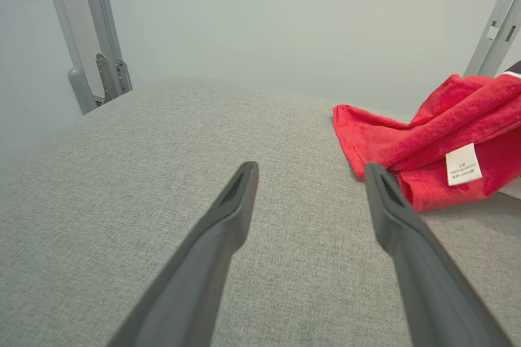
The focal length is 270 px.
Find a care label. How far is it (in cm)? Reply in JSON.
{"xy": [463, 163], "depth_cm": 22.0}
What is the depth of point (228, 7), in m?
0.675
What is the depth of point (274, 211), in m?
0.231
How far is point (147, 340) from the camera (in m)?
0.050
